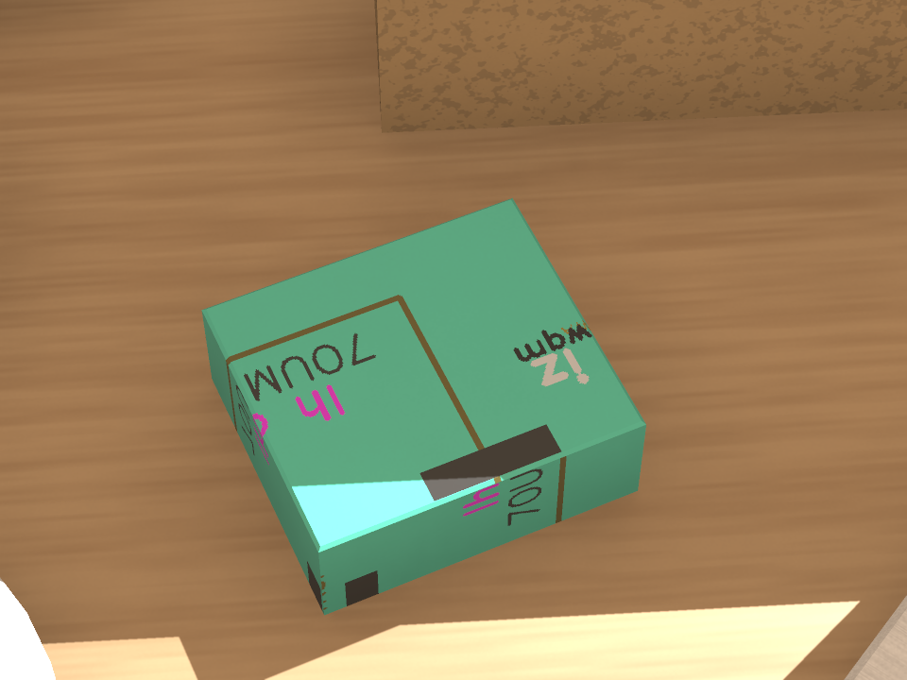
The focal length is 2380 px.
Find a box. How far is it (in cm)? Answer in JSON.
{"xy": [422, 403], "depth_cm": 52.0}
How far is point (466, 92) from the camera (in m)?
0.590
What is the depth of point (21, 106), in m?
0.606
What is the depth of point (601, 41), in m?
0.577
